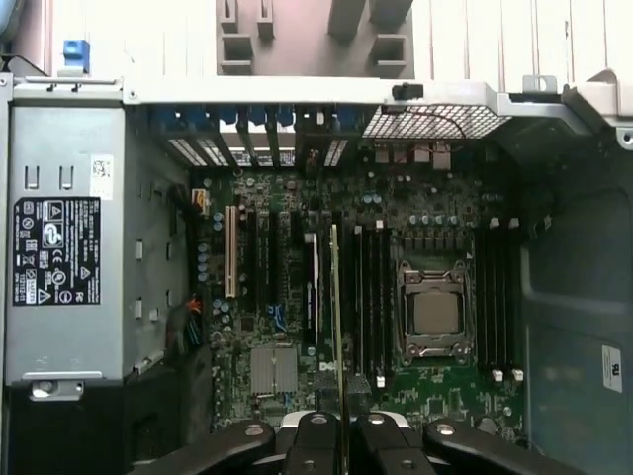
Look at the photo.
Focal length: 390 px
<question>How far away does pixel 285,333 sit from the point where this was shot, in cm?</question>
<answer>38.0</answer>
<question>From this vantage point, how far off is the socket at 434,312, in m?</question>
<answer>0.381</answer>
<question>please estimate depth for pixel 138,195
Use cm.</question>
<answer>26.0</answer>
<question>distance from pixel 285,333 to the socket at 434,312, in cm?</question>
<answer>14.7</answer>
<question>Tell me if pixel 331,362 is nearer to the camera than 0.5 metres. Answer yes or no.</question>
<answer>Yes.</answer>
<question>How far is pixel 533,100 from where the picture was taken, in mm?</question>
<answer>264</answer>
